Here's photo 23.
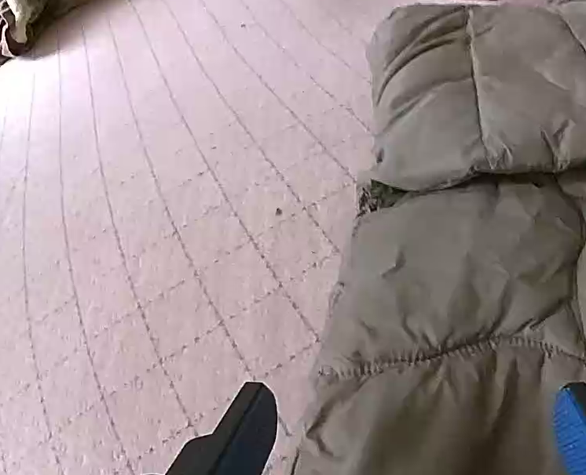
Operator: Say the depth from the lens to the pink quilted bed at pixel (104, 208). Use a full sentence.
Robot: From the viewpoint of this photo, the pink quilted bed at pixel (104, 208) is 30.5 cm away.
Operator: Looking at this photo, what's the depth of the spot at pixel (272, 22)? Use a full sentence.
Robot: From the viewpoint of this photo, the spot at pixel (272, 22) is 45.2 cm away.
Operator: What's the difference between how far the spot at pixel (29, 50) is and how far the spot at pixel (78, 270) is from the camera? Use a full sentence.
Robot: With the spot at pixel (78, 270) set to zero depth, the spot at pixel (29, 50) sits at 28.8 cm.
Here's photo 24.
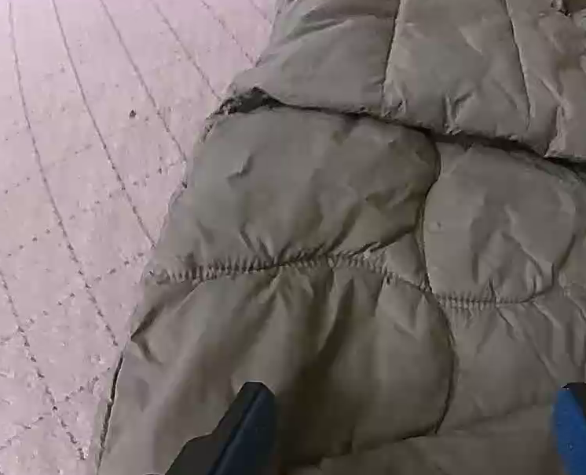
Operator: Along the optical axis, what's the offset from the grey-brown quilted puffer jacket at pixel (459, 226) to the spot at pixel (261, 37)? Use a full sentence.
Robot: How much farther the spot at pixel (261, 37) is than the grey-brown quilted puffer jacket at pixel (459, 226) from the camera: 11.6 cm.
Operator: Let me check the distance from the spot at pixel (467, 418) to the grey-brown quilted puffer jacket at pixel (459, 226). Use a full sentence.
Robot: The spot at pixel (467, 418) and the grey-brown quilted puffer jacket at pixel (459, 226) sit about 8.1 cm from each other.
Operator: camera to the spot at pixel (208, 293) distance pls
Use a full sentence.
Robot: The distance from the camera to the spot at pixel (208, 293) is 15.3 cm.
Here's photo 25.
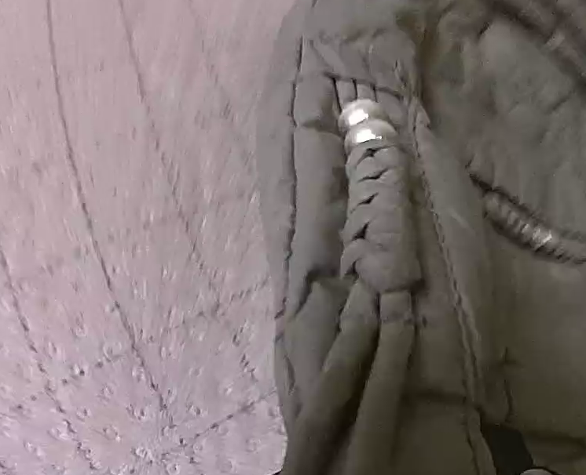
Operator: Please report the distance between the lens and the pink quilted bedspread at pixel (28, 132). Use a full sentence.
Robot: As far as I can tell, the pink quilted bedspread at pixel (28, 132) is 14.1 cm from the camera.
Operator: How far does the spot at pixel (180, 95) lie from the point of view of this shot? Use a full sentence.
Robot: From the lens, the spot at pixel (180, 95) is about 17.1 cm away.
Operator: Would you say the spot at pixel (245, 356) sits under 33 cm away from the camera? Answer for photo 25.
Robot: Yes
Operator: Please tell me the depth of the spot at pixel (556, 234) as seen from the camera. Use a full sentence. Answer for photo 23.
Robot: Looking through the camera, the spot at pixel (556, 234) is about 18.8 cm away.
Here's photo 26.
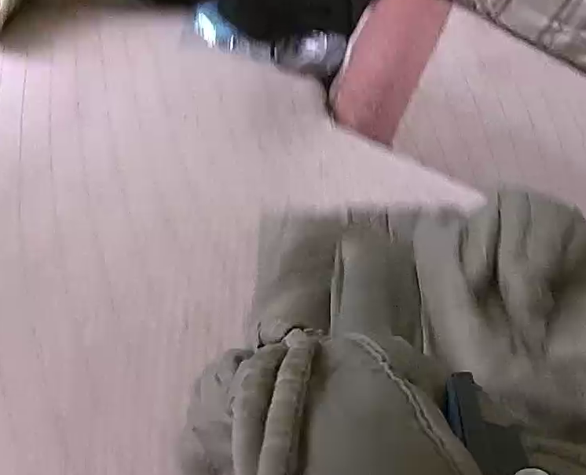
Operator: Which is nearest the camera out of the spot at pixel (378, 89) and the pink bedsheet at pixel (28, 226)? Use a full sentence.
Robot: When the spot at pixel (378, 89) and the pink bedsheet at pixel (28, 226) are compared by distance to the camera, the closer is the pink bedsheet at pixel (28, 226).
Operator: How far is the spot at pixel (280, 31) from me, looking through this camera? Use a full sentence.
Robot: As far as I can tell, the spot at pixel (280, 31) is 67.3 cm from the camera.
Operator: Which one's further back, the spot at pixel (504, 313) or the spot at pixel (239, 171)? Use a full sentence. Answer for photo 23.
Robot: Measured from the camera, the farther of the spot at pixel (504, 313) and the spot at pixel (239, 171) is the spot at pixel (239, 171).
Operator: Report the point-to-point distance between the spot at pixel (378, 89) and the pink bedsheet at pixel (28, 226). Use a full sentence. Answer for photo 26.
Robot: The Euclidean distance from the spot at pixel (378, 89) to the pink bedsheet at pixel (28, 226) measures 48.2 cm.
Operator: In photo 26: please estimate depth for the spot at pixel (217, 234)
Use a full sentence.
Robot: Seen from the camera, the spot at pixel (217, 234) lies at a depth of 43.3 cm.
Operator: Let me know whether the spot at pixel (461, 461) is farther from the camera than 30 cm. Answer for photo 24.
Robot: No
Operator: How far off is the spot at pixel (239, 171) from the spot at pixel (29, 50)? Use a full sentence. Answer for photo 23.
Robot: The distance separating the spot at pixel (29, 50) and the spot at pixel (239, 171) is roughly 47.6 cm.
